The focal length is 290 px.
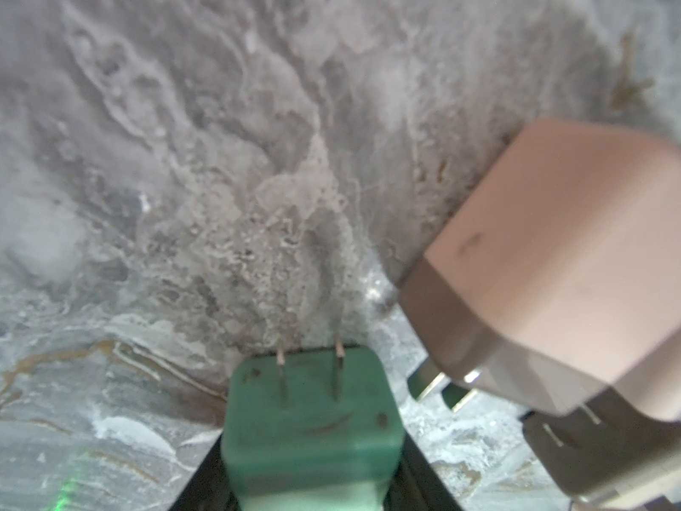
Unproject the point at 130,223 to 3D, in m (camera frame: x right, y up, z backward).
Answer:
(-0.042, 0.006, -0.053)

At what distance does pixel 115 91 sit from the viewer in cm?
4.3

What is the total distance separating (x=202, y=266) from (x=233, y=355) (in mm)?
28

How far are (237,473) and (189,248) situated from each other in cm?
4.8

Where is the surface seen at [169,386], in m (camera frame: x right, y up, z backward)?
(-0.049, -0.035, -0.077)

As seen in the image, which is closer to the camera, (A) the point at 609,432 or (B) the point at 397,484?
(B) the point at 397,484

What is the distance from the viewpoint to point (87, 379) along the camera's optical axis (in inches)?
2.76

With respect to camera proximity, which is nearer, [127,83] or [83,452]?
[127,83]

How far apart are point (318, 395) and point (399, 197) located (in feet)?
0.16

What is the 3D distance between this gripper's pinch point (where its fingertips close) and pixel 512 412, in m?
0.08

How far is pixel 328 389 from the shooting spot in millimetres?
72

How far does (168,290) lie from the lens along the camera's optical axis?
0.06m

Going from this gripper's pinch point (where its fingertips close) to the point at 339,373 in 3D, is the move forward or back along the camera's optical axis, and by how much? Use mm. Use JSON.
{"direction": "back", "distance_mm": 21}

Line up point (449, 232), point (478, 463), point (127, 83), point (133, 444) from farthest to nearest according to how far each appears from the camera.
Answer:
point (478, 463) → point (133, 444) → point (449, 232) → point (127, 83)

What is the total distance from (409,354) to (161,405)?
0.249ft

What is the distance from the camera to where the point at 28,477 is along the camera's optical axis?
8.5 centimetres

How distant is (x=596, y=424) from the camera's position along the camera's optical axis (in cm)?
10.7

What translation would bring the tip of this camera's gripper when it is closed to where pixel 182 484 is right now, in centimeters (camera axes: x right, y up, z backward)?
(-5.2, -3.1, -0.9)

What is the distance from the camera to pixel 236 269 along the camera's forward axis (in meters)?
0.06

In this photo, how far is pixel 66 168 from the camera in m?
0.05

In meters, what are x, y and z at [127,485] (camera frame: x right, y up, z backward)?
(-0.079, -0.080, -0.097)

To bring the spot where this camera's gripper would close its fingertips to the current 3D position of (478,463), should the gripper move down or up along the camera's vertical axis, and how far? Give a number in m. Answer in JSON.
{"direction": "down", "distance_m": 0.040}

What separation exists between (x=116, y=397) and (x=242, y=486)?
4.5 centimetres

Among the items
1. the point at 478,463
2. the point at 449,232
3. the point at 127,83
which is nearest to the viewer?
the point at 127,83

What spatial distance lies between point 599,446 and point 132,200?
0.16 metres

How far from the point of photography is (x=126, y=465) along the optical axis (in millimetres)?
91

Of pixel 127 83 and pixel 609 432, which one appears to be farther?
pixel 609 432
